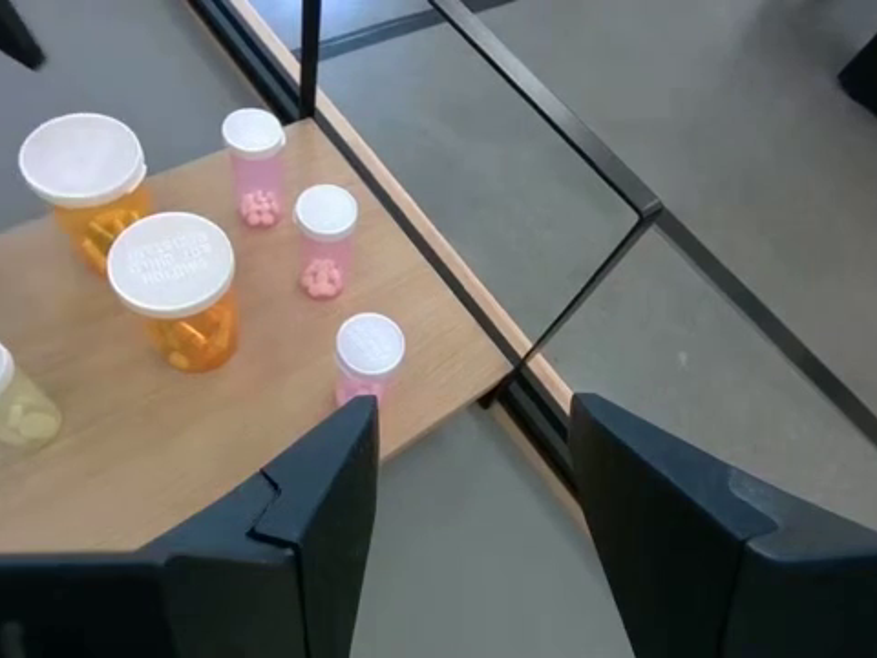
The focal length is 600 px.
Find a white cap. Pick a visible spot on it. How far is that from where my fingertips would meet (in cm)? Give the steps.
Where the fingertips would meet: pixel (484, 431), depth: about 10.9 cm
White cap: pixel (172, 258), depth: about 22.5 cm
Forward = object depth - fingertip depth = 22.5 - 10.9 = 11.6 cm
Right of the fingertips: about -10.6 cm
Down from the fingertips: about -4.5 cm
Total distance = sqrt(forward^2 + right^2 + down^2) = sqrt(11.6^2 + (-10.6)^2 + (-4.5)^2) = 16.3 cm
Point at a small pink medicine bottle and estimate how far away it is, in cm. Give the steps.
Pixel: (254, 134)
Edge pixels: (232, 168), (282, 168)
Span in pixels = 282 - 232 = 50 px
Real span: about 2.2 cm
Distance = focal length * real span / span in pixels = 600 * 2.2 / 50 = 26.4 cm
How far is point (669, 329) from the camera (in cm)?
148.0
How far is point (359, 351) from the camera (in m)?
0.228
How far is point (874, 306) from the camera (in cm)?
163.7
